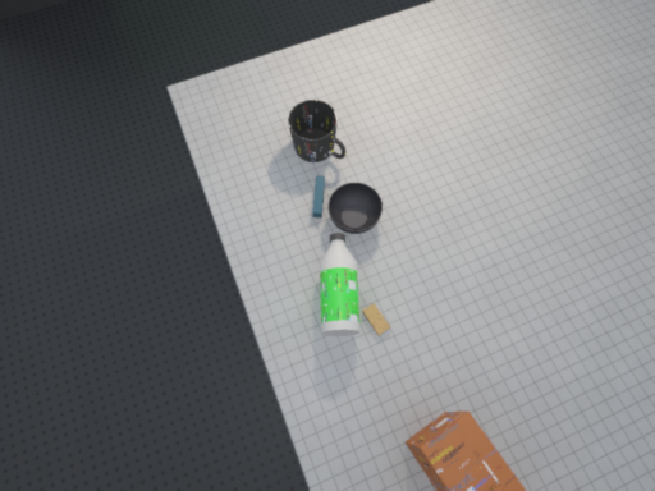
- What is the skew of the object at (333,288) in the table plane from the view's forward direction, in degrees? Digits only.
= 0
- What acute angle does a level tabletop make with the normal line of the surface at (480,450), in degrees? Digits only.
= 90
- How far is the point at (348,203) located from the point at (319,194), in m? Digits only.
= 0.06
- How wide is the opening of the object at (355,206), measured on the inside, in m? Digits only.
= 0.10
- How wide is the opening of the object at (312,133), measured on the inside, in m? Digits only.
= 0.09
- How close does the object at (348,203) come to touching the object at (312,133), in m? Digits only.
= 0.06
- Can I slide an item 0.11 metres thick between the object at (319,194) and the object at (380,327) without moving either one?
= yes
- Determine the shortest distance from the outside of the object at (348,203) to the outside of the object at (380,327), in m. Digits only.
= 0.13
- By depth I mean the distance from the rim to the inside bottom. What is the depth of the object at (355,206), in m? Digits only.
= 0.04
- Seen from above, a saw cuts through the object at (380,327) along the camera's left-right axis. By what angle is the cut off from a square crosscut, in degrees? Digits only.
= 31
